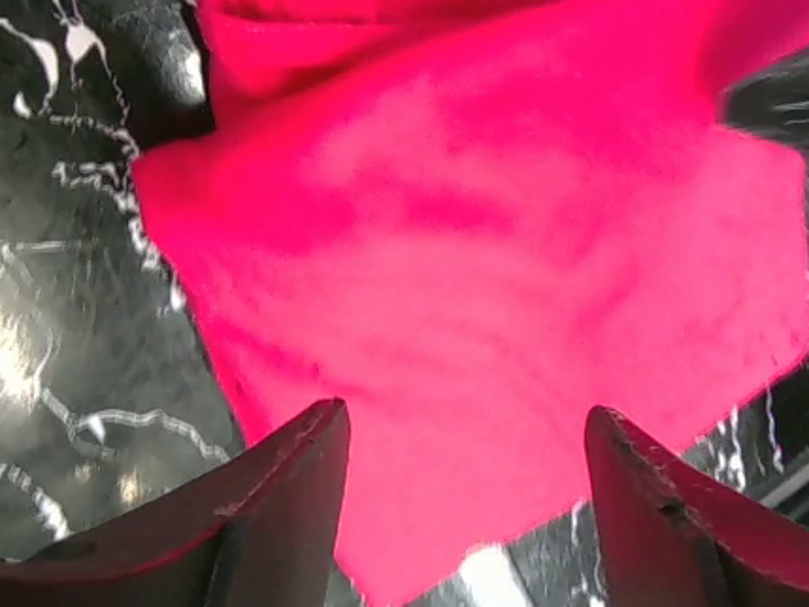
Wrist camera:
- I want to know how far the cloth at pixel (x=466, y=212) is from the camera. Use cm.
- 23.6 cm
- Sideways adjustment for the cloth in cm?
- 0.2 cm left
